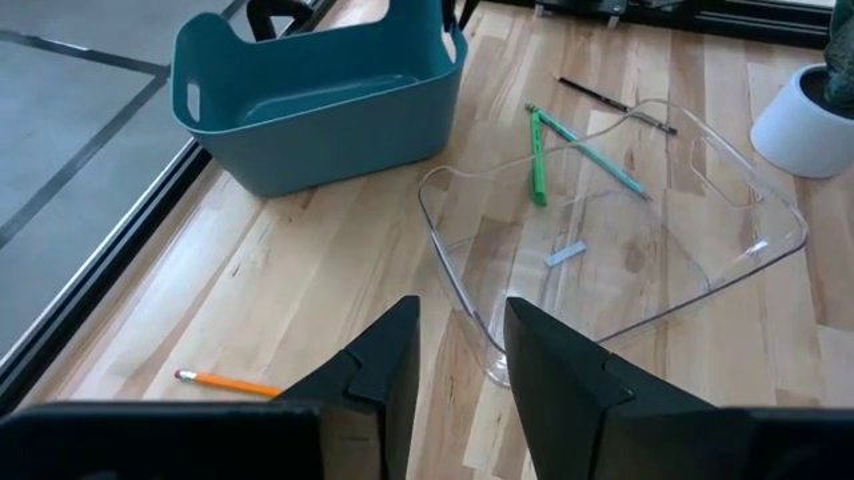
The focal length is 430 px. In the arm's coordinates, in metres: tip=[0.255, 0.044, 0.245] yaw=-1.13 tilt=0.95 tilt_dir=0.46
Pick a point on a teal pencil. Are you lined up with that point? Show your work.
Teal pencil: pixel (594, 155)
Going straight down, the gripper lands at: (456, 463)
Gap right in the image ≈ 0.166 m
Gap up in the image ≈ 0.311 m
Image right, in the arm's axes = (cos(yaw), sin(yaw)) = (cos(-1.13), sin(-1.13)) = (0.427, -0.904)
Image up, in the arm's axes = (-sin(yaw), cos(yaw)) = (0.904, 0.427)
Move = gap right × image right + gap up × image up = 0.166 × (0.427, -0.904) + 0.311 × (0.904, 0.427) = (0.352, -0.017) m
Goal = tip + move = (0.255, 0.044) + (0.352, -0.017) = (0.607, 0.027) m
Distance to move = √(0.352² + (-0.017)²) = 0.352 m
Lined up (within 0.02 m)? 0.352 ≥ 0.02, so no
